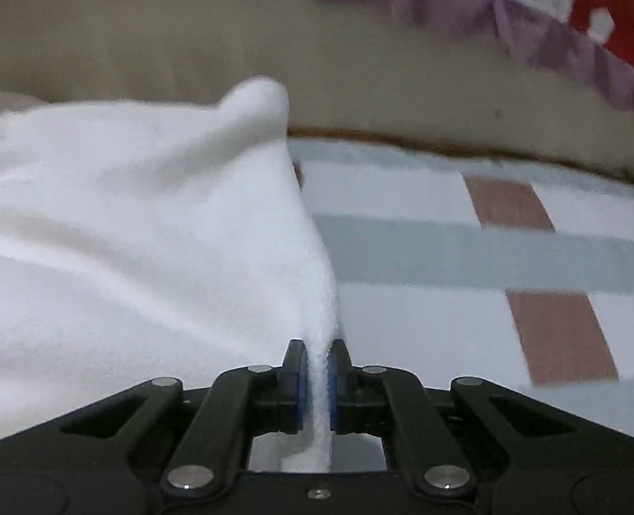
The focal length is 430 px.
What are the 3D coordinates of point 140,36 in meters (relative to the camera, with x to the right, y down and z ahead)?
(-0.151, -0.189, 0.315)

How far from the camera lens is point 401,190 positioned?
317mm

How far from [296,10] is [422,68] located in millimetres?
112

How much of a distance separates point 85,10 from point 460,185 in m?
0.35

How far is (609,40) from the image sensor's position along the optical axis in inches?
10.70

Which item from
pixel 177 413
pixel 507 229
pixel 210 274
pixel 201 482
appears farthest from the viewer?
pixel 507 229

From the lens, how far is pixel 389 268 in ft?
0.85

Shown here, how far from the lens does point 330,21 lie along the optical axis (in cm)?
30.2

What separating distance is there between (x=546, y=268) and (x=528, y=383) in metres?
0.10

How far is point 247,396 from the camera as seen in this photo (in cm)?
8.6

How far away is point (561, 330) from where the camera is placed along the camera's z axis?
0.753ft

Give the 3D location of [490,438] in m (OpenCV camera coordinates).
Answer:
(0.031, 0.032, 0.068)

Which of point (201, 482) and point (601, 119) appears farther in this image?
point (601, 119)

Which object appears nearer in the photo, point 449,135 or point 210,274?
point 210,274

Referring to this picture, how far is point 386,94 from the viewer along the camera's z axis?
348mm

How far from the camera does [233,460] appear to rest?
0.206 ft

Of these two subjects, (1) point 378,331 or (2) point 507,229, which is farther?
(2) point 507,229

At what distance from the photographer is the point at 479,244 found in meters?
0.28

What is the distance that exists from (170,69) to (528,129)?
0.33m

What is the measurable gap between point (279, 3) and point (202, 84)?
101mm

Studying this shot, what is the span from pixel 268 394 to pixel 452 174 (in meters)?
0.29

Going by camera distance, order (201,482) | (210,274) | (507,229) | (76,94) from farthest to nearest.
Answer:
(76,94), (507,229), (210,274), (201,482)

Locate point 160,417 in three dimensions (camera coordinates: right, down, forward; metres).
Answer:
(-0.030, 0.031, 0.075)
